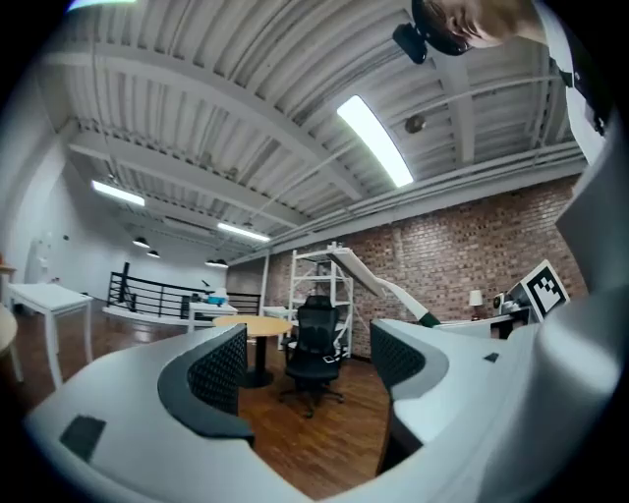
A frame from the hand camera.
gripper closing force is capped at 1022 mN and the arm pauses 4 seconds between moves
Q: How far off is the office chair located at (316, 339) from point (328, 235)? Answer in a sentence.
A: The distance is about 2.24 meters.
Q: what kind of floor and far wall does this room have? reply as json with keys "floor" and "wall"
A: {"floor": "brown wood", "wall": "brick"}
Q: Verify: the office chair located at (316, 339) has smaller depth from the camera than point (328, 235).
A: Yep
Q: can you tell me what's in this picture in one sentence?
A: a fisheye view past a gripper's two padded fingers into a large room with a black rolling chair, a round table, white shelves and part of a person at the top right.
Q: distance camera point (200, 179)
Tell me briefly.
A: Depth: 1.88 meters.
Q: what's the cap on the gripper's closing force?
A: the closing force is capped at 1022 mN.
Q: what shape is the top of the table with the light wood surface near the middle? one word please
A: round
